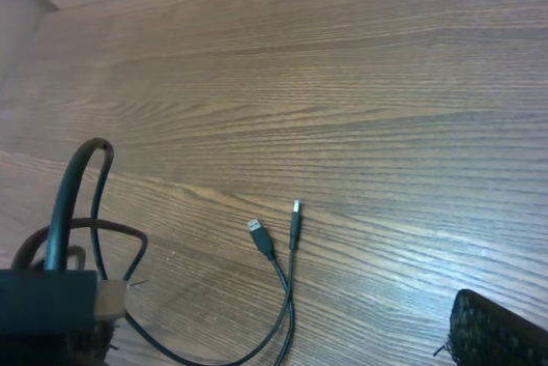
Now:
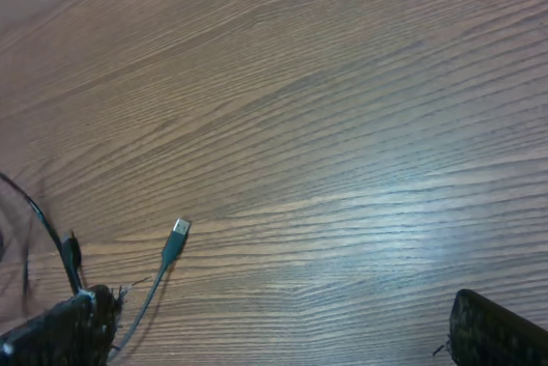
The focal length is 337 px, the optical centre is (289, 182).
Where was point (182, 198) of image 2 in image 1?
[307, 181]
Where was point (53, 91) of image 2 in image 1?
[220, 46]
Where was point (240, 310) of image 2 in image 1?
[329, 305]
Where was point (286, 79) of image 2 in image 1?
[450, 107]
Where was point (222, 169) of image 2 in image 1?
[355, 169]
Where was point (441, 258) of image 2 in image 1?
out of view
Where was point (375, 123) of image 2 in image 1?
[535, 184]
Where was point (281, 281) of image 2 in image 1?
[378, 295]
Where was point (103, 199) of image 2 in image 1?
[234, 154]
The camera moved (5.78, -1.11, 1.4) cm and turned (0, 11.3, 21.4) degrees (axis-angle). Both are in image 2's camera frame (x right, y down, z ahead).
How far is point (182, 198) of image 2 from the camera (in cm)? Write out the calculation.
In image 1: (307, 181)
Lens distortion: small
Without the rotation = (307, 181) rotated by (0, -11.3, -21.4) degrees = (240, 187)
Parallax in x = 240 - 182 = 58 px
Pixels from centre = 240 - 289 = -49 px
Depth = (focal length * move right - pixels from centre * move ahead) / parallax = (337 * 5.78 - (-49) * 1.4) / 58 = (1947.86 - (-68.6)) / 58 = 2016.46 / 58 = 34.8 cm
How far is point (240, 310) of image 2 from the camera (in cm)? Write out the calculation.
In image 1: (329, 305)
Lens distortion: small
Without the rotation = (329, 305) rotated by (0, -11.3, -21.4) degrees = (305, 292)
Parallax in x = 305 - 240 = 65 px
Pixels from centre = 305 - 289 = 16 px
Depth = (focal length * move right - pixels from centre * move ahead) / parallax = (337 * 5.78 - 16 * 1.4) / 65 = (1947.86 - 22.4) / 65 = 1925.46 / 65 = 29.6 cm
